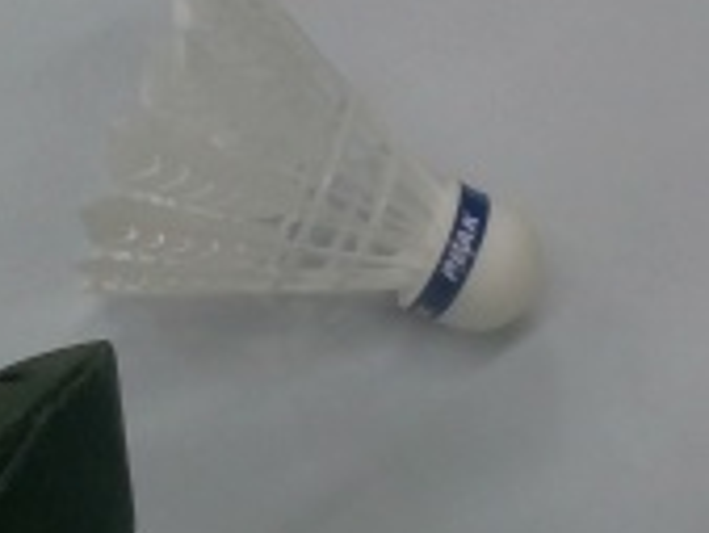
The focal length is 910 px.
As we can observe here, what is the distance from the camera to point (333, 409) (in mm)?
171

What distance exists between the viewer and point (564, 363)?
0.178 meters

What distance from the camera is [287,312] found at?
7.05 inches

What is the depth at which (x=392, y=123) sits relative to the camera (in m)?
0.200

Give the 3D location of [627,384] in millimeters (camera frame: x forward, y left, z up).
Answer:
(177, -55, -24)

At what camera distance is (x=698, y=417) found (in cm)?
17.5

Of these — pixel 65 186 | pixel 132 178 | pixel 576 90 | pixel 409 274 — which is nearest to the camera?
pixel 132 178

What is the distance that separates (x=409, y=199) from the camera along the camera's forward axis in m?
0.158

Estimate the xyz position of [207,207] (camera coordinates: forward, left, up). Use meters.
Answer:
(0.142, 0.022, 0.009)

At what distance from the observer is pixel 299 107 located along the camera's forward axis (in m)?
0.146

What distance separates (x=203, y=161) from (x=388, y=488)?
0.224ft

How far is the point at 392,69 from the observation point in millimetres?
206

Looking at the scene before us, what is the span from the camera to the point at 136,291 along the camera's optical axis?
15.4 centimetres

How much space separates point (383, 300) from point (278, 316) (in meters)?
0.021

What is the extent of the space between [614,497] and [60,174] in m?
0.126

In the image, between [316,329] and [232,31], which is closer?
[232,31]

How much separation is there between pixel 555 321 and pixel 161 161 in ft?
0.283

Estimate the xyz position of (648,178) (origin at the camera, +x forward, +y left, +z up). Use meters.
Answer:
(0.199, -0.065, 0.019)

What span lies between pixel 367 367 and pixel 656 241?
6.9 cm

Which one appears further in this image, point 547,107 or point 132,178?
point 547,107

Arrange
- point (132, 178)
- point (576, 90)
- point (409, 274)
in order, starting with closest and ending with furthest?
point (132, 178) → point (409, 274) → point (576, 90)

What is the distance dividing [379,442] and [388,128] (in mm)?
70

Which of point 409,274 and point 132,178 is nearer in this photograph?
point 132,178
